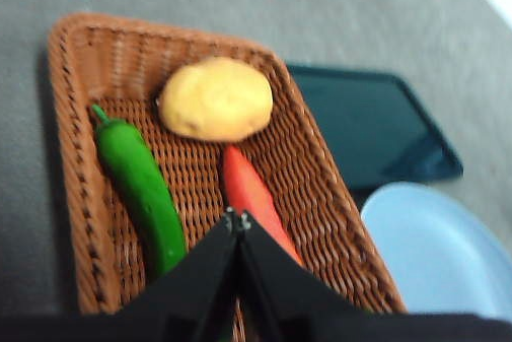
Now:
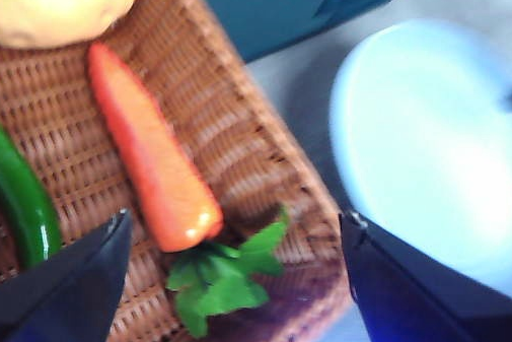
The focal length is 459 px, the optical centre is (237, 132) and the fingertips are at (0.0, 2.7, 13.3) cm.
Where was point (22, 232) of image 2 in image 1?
[163, 265]
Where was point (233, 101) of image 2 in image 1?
[337, 212]
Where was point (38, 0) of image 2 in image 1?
[213, 103]
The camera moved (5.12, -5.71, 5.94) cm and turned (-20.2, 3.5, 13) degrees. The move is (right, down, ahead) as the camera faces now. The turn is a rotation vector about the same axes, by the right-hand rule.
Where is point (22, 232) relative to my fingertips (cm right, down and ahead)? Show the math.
Match in image 1: (163, 265)
Lens distortion: small
Without the rotation = (163, 265) rotated by (20.2, -3.5, -13) degrees = (151, 117)
Disparity in x = 151 - 22 = 129 px
Pixels from centre = 151 - 237 = -86 px
Depth = (focal length × move right - pixels from centre × move ahead) / disparity = (459 × 5.12 - (-86) × 5.94) / 129 = (2350.08 - (-510.84)) / 129 = 2860.92 / 129 = 22.2 cm
Right of the camera = (x - centre x) × depth / focal length = (22 - 237) × 22.2 / 459 = -10.4 cm
Down from the camera = (y - centre y) × depth / focal length = (232 - 132) × 22.2 / 459 = 4.8 cm
From the fingertips = (right, down, depth) - fingertips = (-10.4, 4.8, 22.2) - (0.0, 2.7, 13.3) = (-10.4, 2.1, 8.9) cm
Would the fingertips close on that exact spot? no
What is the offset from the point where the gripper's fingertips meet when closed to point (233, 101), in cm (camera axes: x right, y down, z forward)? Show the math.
Match in image 1: (337, 212)
Lens distortion: small
Without the rotation = (337, 212) rotated by (20.2, -3.5, -13) degrees = (306, 28)
Disparity in x = 306 - 233 = 73 px
Pixels from centre = 306 - 237 = 69 px
Depth = (focal length × move right - pixels from centre × move ahead) / disparity = (459 × 5.12 - 69 × 5.94) / 73 = (2350.08 - 409.86) / 73 = 1940.22 / 73 = 26.6 cm
Right of the camera = (x - centre x) × depth / focal length = (233 - 237) × 26.6 / 459 = -0.2 cm
Down from the camera = (y - centre y) × depth / focal length = (101 - 132) × 26.6 / 459 = -1.8 cm
From the fingertips = (right, down, depth) - fingertips = (-0.2, -1.8, 26.6) - (0.0, 2.7, 13.3) = (-0.2, -4.5, 13.3) cm
Would the fingertips close on that exact spot? no
